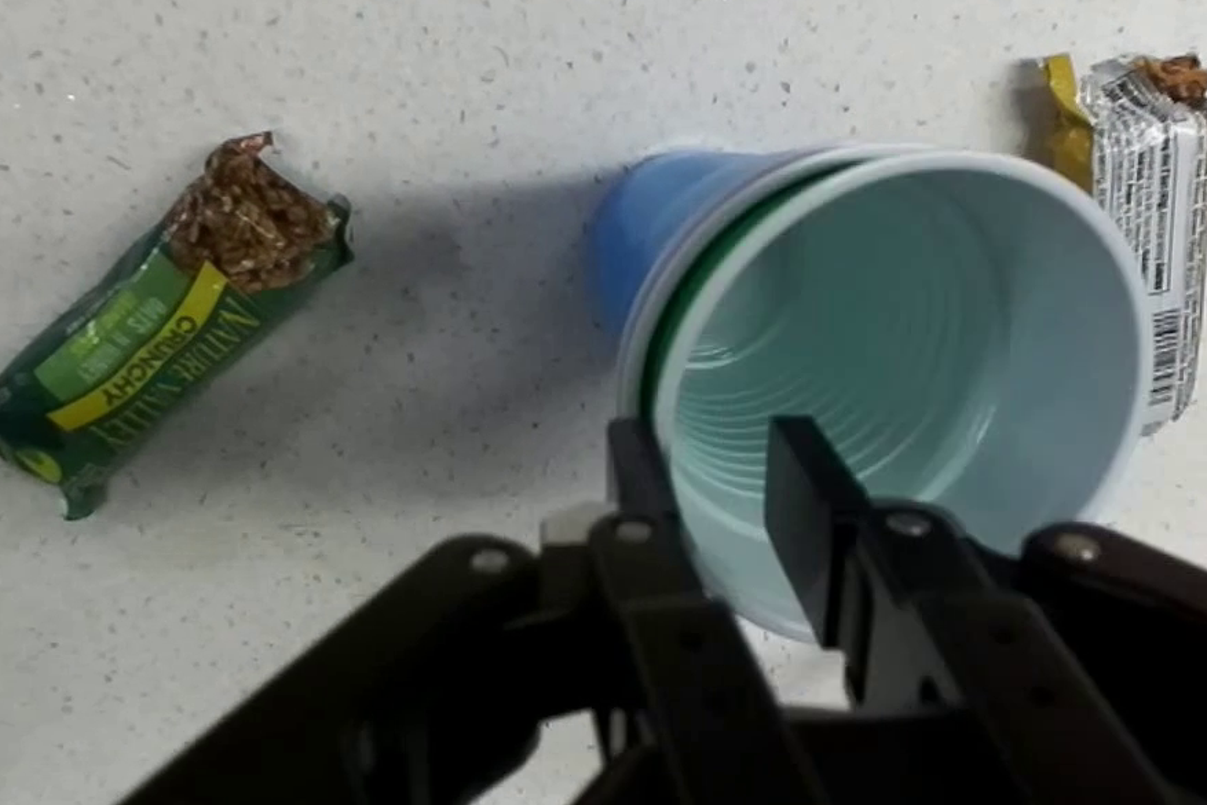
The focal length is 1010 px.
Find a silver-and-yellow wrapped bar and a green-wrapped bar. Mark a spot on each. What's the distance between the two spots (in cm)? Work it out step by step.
Silver-and-yellow wrapped bar: at (1154, 218), depth: about 28.8 cm
Green-wrapped bar: at (156, 341), depth: about 27.4 cm
Offset across the image: about 28.2 cm
Depth offset = 28.8 - 27.4 = 1.4 cm
Total distance = sqrt(offset across the image^2 + depth offset^2) = sqrt(28.2^2 + 1.4^2) = 28.2 cm
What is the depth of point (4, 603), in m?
0.328
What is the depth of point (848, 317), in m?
0.246
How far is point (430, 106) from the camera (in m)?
0.283
